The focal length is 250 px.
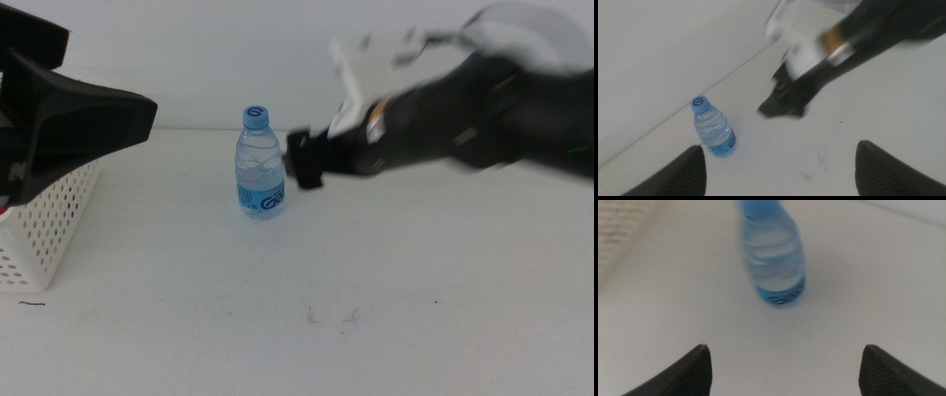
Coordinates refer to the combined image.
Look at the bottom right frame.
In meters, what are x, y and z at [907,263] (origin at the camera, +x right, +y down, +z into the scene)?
(0.187, -0.048, 0.331)

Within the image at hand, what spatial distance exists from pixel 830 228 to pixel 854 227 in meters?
0.034

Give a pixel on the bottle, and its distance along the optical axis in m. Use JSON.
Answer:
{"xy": [775, 260], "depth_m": 0.223}

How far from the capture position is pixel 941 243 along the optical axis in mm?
339

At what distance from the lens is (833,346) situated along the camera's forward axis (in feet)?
0.970

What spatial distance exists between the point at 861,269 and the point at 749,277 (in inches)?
6.06

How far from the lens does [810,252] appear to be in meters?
0.352

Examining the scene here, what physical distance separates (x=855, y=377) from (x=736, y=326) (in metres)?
0.154

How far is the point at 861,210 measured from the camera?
1.224 feet

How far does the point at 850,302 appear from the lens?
0.316 m

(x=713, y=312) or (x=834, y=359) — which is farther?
(x=713, y=312)

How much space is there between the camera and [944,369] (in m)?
0.276

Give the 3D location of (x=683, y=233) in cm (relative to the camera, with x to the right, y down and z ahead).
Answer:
(-13.2, -10.3, 38.5)

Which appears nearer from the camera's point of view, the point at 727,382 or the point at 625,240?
the point at 727,382

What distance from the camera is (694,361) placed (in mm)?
98

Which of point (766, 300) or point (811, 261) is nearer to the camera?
point (766, 300)

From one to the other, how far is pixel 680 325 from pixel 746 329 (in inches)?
3.45

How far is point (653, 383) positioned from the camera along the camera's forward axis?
8.2 centimetres
